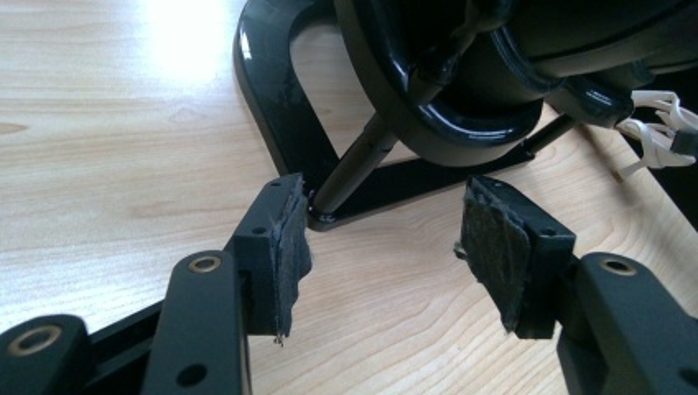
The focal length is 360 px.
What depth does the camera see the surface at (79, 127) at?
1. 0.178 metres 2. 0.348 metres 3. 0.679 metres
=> 1
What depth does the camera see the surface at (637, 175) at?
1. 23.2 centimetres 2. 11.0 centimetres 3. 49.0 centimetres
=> 3
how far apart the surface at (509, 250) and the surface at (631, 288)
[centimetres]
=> 2.4 centimetres
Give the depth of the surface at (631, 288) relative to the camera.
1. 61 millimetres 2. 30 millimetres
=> 1
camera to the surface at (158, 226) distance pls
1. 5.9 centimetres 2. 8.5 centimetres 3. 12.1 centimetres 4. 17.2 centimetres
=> 4
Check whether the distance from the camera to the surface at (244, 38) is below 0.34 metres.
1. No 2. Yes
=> 2
